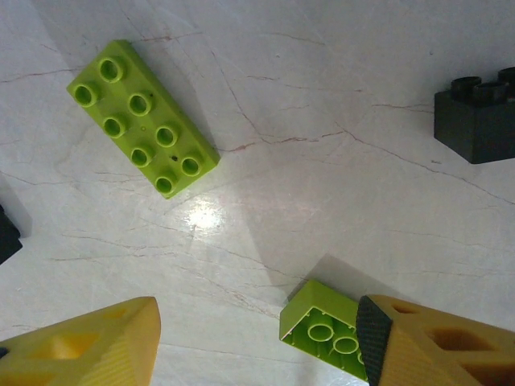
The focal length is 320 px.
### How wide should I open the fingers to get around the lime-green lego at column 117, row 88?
0.032 metres

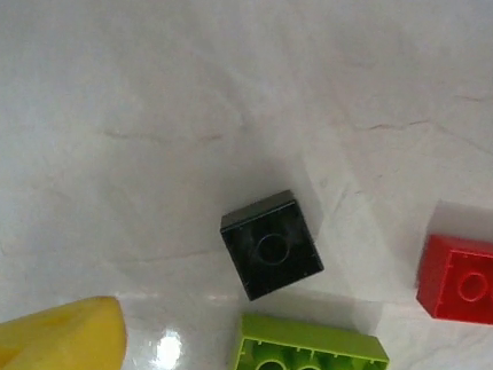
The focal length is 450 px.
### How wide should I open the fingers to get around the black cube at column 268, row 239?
0.032 metres

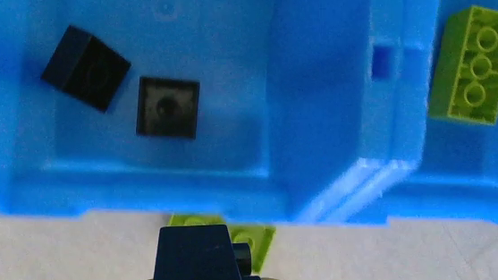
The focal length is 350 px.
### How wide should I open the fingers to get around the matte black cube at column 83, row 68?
0.035 metres

